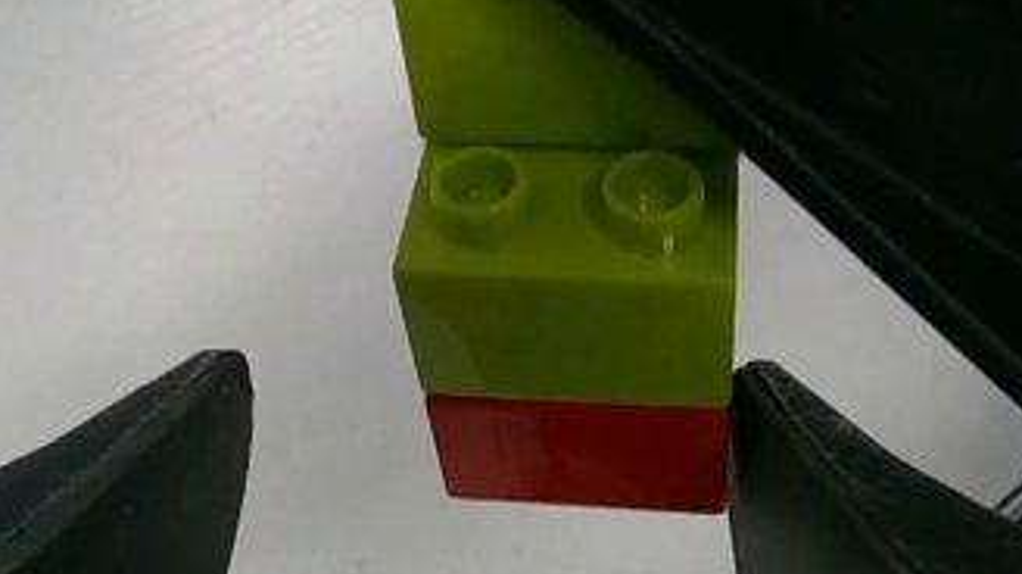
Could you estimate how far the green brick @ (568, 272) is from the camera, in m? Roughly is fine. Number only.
0.11
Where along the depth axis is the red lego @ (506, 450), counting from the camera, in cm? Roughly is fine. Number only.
13
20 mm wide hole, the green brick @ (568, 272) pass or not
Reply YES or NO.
NO
